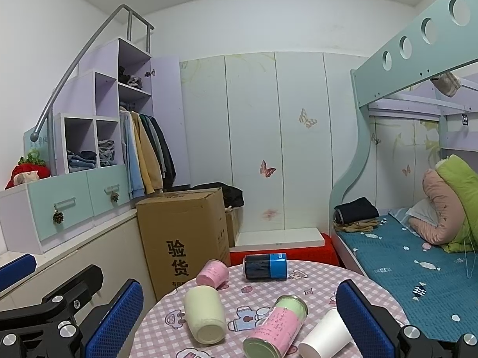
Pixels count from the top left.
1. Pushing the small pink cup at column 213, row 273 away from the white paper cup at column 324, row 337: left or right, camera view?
left
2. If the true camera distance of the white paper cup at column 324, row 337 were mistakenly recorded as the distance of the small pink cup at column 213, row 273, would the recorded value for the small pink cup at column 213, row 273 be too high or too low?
too low
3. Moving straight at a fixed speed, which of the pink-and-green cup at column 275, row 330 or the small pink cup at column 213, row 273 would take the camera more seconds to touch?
the small pink cup
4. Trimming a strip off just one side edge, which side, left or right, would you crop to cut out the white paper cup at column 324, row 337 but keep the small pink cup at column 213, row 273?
right
